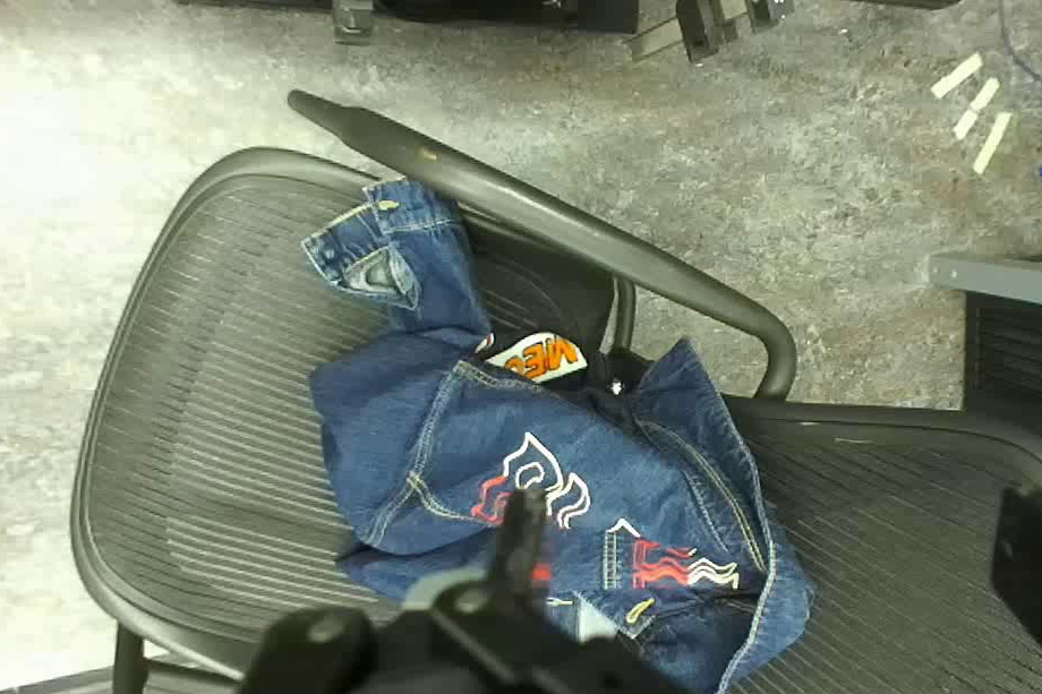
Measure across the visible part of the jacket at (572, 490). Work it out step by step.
Actual span ~ 43.8 cm
Edge pixels: (341, 354), (806, 628)
Span in pixels = sqrt((806 - 341)**2 + (628 - 354)**2) = 540 px
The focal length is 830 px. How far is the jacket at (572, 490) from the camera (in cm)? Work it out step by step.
Distance from the camera = focal length * actual span / span in pixels = 830 * 43.8 / 540 = 67.3 cm
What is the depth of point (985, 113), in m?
1.42
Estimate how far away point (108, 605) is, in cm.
81.4
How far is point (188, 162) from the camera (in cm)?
110.3
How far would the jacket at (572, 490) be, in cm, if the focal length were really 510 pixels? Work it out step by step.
Distance from the camera = focal length * actual span / span in pixels = 510 * 43.8 / 540 = 41.4 cm
